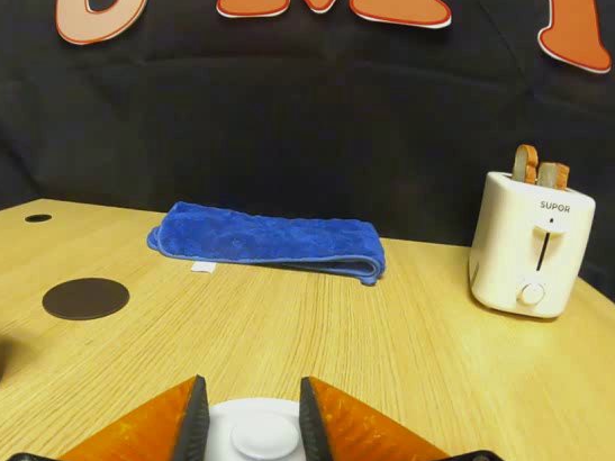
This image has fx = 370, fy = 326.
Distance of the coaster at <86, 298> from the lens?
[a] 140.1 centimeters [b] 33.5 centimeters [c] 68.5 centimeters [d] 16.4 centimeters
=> b
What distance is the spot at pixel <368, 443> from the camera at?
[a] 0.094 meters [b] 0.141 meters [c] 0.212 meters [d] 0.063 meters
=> a
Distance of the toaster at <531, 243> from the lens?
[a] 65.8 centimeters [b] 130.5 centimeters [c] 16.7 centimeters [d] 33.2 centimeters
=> d
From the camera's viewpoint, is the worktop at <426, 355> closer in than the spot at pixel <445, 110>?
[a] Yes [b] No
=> a
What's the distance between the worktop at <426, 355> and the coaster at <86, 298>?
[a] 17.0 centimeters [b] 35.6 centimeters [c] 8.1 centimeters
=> b
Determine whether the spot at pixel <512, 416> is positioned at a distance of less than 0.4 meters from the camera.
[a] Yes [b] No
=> a
